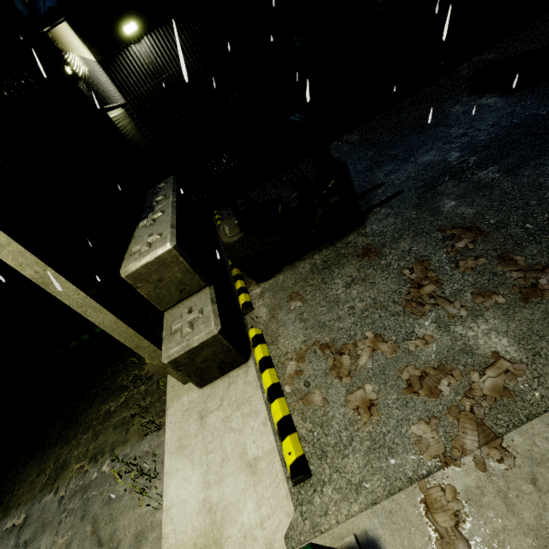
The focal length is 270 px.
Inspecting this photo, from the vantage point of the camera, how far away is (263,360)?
13.1 ft

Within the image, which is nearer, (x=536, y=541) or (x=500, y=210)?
(x=536, y=541)

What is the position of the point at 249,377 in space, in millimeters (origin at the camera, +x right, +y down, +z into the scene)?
(-388, 1571, 4207)

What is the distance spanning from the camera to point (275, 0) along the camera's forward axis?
11.4m

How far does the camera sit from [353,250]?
5.00 metres

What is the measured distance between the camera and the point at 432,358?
125 inches

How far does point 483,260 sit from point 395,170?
3.31m

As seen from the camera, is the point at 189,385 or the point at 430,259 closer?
the point at 430,259

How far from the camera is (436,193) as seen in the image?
5.10 metres

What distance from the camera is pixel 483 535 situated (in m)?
2.04

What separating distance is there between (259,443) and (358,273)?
290 centimetres

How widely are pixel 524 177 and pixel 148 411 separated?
763cm

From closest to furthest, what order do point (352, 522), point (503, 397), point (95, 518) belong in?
1. point (352, 522)
2. point (503, 397)
3. point (95, 518)

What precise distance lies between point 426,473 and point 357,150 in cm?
757

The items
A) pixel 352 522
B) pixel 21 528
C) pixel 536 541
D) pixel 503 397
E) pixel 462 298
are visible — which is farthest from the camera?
pixel 21 528

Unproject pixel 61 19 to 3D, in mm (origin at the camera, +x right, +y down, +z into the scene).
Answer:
(-4638, -5553, 5973)

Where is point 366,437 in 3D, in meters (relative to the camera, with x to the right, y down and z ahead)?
(0.98, 1.74, 2.92)

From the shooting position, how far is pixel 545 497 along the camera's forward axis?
80.4 inches

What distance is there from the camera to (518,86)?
253 inches

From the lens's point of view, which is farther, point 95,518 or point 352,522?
point 95,518

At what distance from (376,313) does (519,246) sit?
81.1 inches

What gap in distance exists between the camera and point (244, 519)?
297 cm

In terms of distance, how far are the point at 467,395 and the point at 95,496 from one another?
5577 mm
